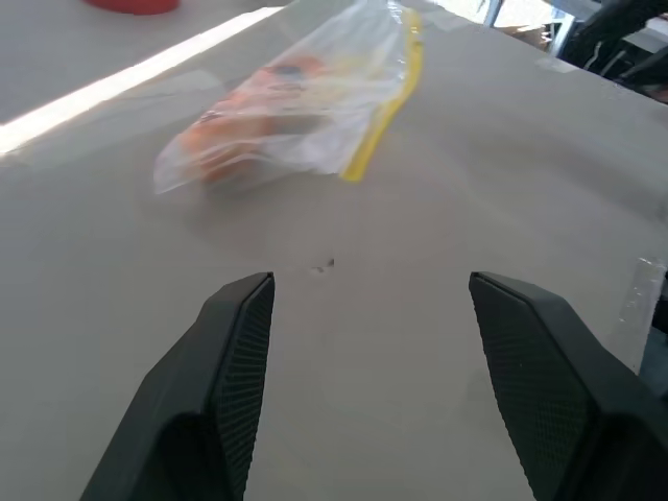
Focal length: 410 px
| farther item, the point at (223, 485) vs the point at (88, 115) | the point at (88, 115) |
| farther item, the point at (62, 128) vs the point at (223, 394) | the point at (62, 128) |
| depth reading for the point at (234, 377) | 6.6 cm |
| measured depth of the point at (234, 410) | 6.5 cm |
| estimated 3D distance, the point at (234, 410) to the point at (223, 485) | 1.2 cm |
